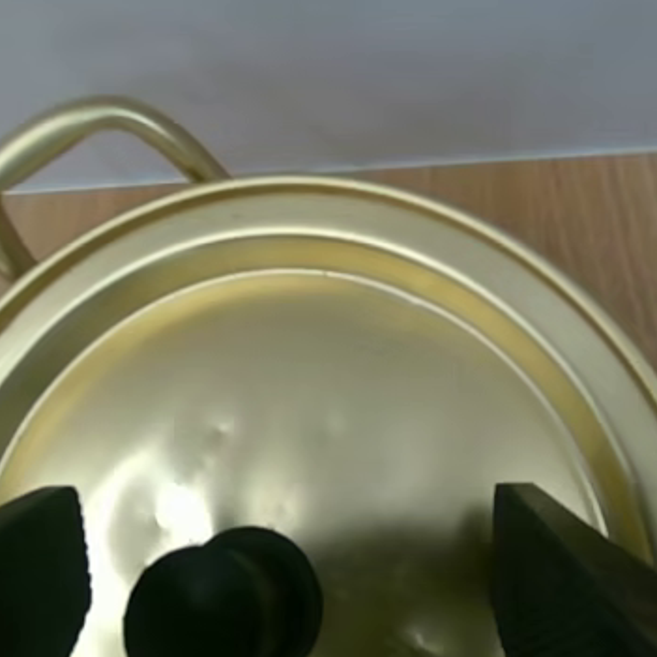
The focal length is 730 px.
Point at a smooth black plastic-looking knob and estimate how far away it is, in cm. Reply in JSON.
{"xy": [225, 611], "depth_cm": 11.2}
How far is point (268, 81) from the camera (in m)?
0.187
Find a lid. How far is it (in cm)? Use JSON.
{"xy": [319, 371], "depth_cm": 14.4}
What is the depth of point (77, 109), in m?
0.153
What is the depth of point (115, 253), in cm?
15.3
